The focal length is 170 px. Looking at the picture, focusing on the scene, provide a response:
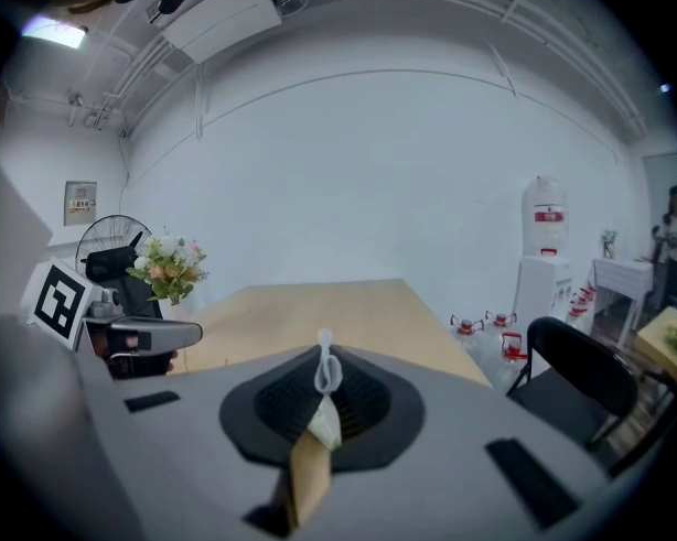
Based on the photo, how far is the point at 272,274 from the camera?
1.030 meters

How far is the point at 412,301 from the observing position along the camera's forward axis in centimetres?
60.1

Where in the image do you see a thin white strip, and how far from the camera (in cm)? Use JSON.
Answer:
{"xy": [326, 368], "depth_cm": 9.9}

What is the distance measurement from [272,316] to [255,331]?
102 millimetres

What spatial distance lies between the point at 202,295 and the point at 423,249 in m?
1.714

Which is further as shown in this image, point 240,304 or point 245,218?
point 245,218

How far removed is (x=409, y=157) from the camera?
30.54 inches

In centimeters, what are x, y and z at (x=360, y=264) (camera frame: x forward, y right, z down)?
(94.0, 12.2, -3.1)

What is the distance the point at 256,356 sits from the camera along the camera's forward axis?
1.191 feet

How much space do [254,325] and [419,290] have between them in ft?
2.835

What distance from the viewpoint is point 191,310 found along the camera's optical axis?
124.0cm

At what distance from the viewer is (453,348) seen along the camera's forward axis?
1.072ft

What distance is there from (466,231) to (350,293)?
76.1 cm

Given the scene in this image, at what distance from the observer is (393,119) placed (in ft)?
2.412

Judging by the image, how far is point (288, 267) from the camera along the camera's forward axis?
100.3cm

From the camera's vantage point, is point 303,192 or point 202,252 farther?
point 303,192

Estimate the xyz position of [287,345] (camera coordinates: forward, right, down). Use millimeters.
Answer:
(411, -135, 200)

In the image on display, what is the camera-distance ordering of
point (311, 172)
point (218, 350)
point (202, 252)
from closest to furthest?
1. point (218, 350)
2. point (202, 252)
3. point (311, 172)
